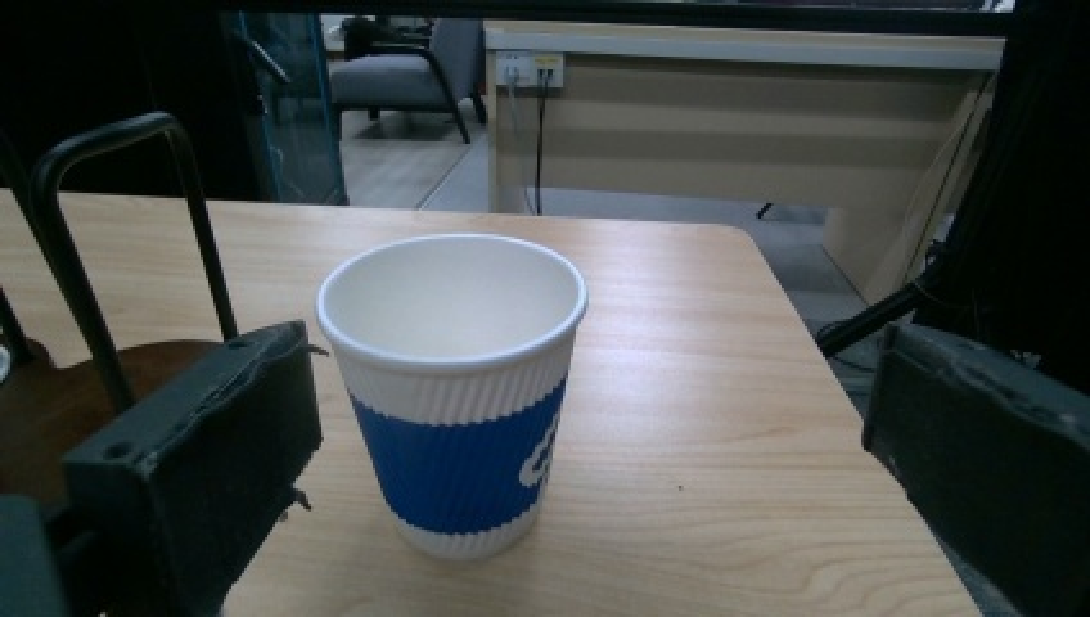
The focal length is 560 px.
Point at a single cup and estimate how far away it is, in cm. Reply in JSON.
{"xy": [453, 386], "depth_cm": 14.0}
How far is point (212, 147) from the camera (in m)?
1.376
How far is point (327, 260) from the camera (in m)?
0.386
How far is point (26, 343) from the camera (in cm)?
26.6
